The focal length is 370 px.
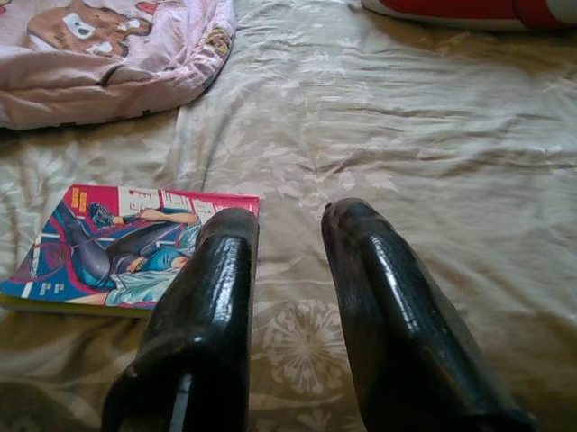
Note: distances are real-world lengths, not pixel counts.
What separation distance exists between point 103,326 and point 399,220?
313 mm

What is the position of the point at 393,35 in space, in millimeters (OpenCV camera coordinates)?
(221, -375, 768)

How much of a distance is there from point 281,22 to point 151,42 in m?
0.303

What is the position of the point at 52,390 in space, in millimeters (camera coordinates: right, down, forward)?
(-189, 142, 293)

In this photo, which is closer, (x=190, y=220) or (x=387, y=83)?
(x=190, y=220)

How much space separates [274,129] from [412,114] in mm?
218

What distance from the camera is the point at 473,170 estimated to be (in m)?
0.478

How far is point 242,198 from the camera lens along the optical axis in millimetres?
412

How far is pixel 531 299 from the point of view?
352 millimetres

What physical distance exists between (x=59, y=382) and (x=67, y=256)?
0.109m

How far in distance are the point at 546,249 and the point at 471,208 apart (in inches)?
3.36

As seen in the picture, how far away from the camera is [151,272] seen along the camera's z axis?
33.2 cm

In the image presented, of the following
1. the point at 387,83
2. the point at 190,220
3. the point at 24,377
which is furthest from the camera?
the point at 387,83

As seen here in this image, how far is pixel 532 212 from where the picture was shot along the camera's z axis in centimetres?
43.1

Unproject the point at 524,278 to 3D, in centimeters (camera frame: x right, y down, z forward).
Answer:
(23.7, 6.6, 36.7)

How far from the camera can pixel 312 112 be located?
1.809ft

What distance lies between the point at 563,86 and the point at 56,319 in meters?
0.836

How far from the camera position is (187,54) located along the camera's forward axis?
596mm

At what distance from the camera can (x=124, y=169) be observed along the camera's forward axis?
0.440m

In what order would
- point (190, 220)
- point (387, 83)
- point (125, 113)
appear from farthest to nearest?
point (387, 83)
point (125, 113)
point (190, 220)

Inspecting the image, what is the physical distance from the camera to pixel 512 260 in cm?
38.2

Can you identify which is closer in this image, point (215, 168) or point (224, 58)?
point (215, 168)

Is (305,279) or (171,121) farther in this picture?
(171,121)
